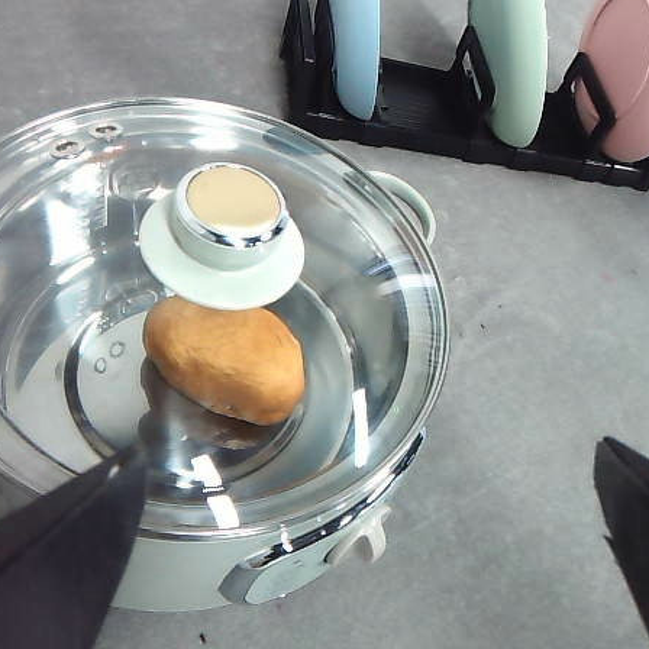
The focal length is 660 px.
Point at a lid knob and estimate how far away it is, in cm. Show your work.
Pixel: (233, 215)
Edge pixels: (177, 190), (277, 299)
Span in the image = √((277 - 177)² + (299 - 190)²) = 148 px
Actual span ≈ 6.1 cm
Depth = focal length · actual span / span in the image = 660 · 6.1 / 148 = 27.2 cm
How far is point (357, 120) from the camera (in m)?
0.609
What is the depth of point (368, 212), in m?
0.395
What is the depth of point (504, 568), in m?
0.431
